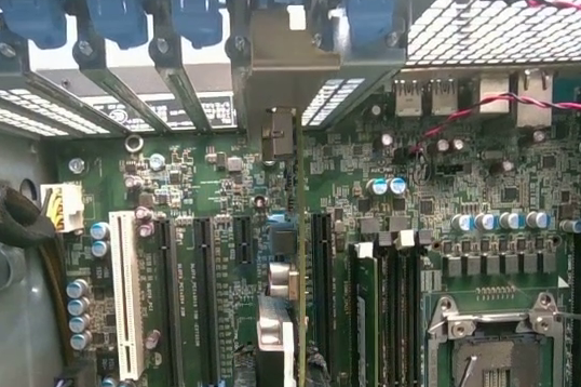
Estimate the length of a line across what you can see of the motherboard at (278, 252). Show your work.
True size ~ 26.8 cm
Edges: (82, 231), (573, 284)
Apparent size = sqrt((573 - 82)**2 + (284 - 231)**2) = 494 px
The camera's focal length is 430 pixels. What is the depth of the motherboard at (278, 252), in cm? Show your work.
Depth = focal length * true size / apparent size = 430 * 26.8 / 494 = 23.3 cm
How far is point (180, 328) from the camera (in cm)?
22.8
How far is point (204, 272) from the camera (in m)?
0.223
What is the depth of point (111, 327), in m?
0.228
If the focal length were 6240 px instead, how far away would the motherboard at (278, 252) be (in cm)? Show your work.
Depth = focal length * true size / apparent size = 6240 * 26.8 / 494 = 338.5 cm
